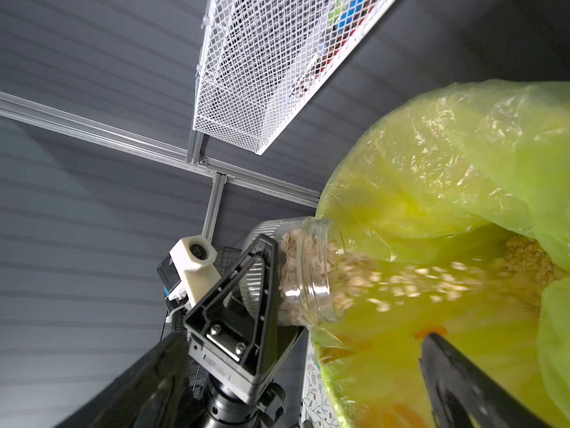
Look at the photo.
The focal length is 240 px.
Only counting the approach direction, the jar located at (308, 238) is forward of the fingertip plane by 0.074 m.
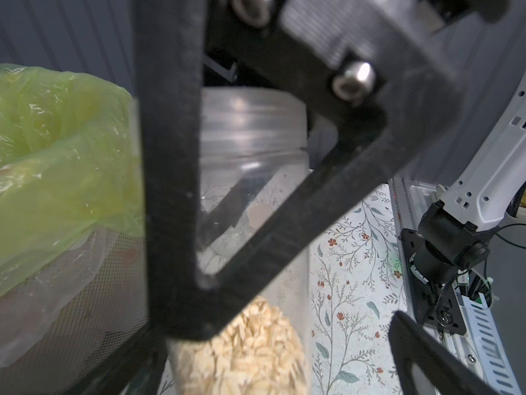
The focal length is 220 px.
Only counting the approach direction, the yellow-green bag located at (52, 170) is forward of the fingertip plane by 0.064 m.
